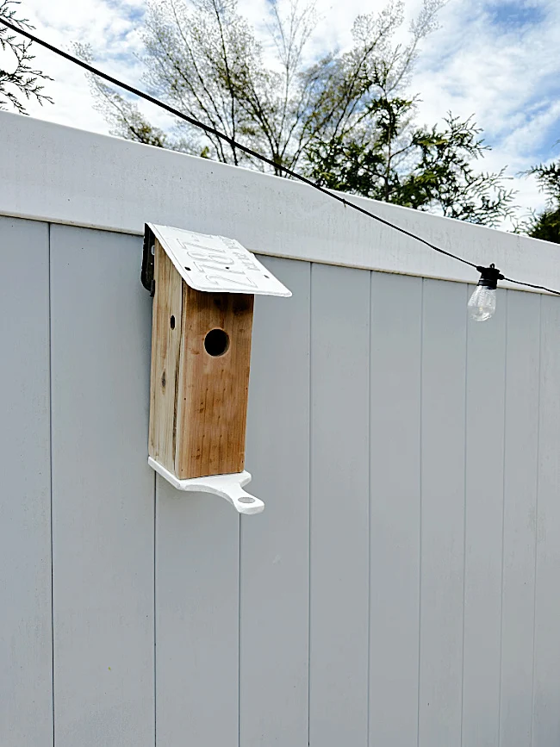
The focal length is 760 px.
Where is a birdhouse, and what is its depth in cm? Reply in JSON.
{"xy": [202, 357], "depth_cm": 104.4}
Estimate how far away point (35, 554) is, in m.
1.09
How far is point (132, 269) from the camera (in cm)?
116.4
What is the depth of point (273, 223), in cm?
132.3
